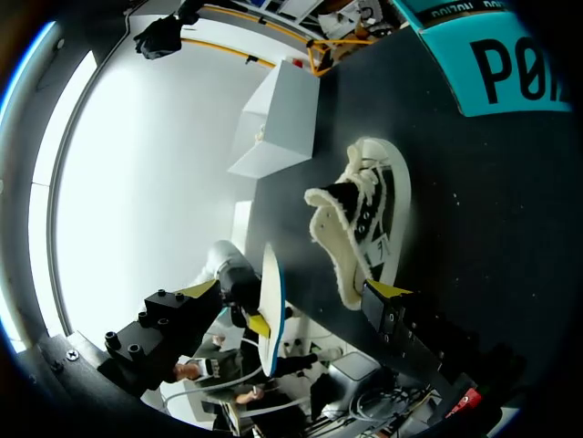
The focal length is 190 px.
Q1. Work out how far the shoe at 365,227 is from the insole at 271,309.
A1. 158 mm

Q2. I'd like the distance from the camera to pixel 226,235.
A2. 1526 mm

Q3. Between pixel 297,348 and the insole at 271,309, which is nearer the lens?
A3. the insole at 271,309

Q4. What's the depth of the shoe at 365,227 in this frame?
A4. 215 mm

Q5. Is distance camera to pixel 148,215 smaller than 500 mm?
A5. no

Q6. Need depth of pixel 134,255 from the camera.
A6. 1151 mm

